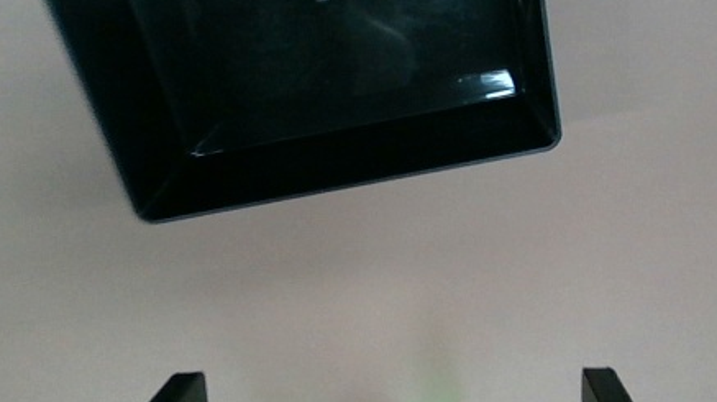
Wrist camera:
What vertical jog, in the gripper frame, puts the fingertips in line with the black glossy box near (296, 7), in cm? 13.2cm up.
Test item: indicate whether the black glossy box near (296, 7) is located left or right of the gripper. Left.
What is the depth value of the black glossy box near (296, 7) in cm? 50.8cm.
